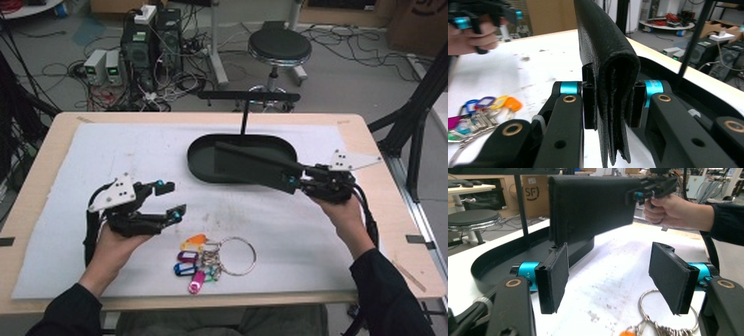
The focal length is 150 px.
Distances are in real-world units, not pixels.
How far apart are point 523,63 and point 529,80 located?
0.09 m

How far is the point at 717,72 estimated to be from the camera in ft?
4.67

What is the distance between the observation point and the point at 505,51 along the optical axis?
0.48 m

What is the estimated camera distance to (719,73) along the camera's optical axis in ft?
4.64

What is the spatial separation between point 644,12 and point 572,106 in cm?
314.4

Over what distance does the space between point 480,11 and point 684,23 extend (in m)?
3.20

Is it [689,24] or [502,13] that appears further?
[689,24]

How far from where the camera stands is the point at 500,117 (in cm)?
25.7

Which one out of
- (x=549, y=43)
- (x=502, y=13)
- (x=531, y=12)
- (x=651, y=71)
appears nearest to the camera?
(x=502, y=13)

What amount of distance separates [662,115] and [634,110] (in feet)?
0.08

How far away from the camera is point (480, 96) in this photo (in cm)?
30.1

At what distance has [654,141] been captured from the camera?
75 millimetres

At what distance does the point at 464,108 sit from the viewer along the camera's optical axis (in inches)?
10.49

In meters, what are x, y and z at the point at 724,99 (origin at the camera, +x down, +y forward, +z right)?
(0.033, 0.312, 0.267)

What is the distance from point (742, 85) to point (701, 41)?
590mm

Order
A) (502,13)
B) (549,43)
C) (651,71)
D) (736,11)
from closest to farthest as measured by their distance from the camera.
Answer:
(502,13) → (651,71) → (549,43) → (736,11)

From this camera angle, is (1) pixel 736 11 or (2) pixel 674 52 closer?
(2) pixel 674 52

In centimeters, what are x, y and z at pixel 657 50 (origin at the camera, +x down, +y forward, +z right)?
(-45.4, 208.3, 84.1)

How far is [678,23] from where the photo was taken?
8.666 feet

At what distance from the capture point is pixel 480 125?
233mm

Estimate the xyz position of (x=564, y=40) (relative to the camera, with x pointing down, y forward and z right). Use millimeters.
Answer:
(-161, 562, -117)

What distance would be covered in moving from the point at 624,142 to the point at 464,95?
354mm

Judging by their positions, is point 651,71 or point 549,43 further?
point 549,43
